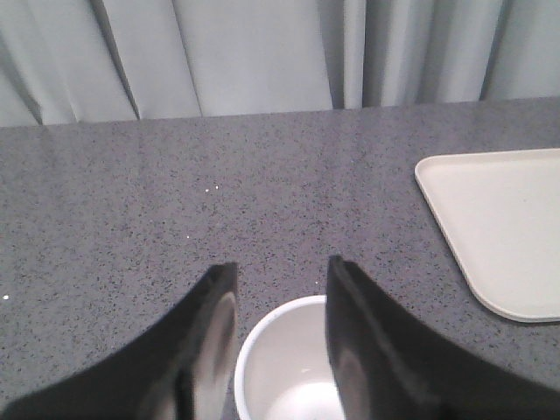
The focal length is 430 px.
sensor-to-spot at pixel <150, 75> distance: 22.6 inches
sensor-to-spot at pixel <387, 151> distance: 20.7 inches
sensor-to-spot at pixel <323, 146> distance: 21.4 inches
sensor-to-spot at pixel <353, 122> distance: 23.3 inches
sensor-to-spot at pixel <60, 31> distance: 21.0 inches
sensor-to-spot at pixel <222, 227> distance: 16.9 inches
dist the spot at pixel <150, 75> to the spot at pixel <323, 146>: 9.8 inches
